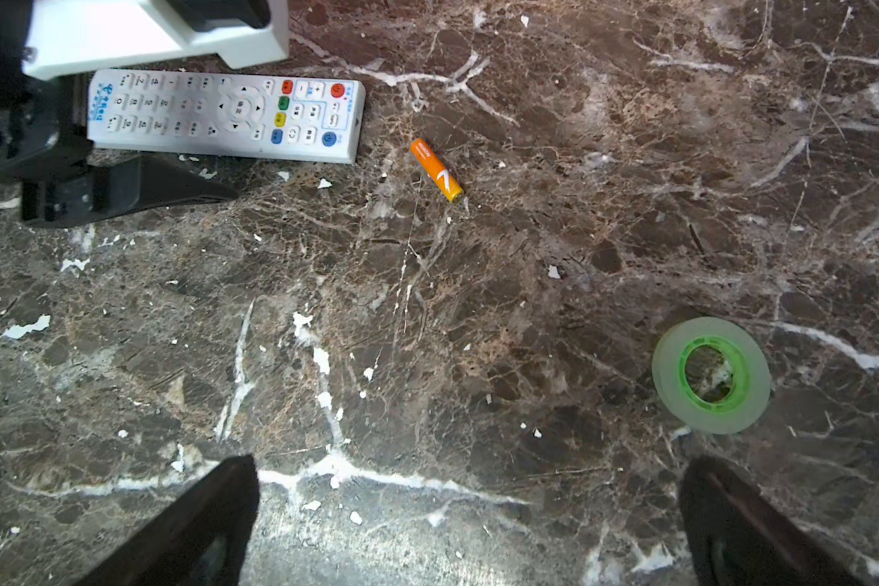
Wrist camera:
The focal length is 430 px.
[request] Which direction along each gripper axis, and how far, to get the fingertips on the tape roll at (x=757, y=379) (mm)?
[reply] right: 141; down: 61; forward: 90
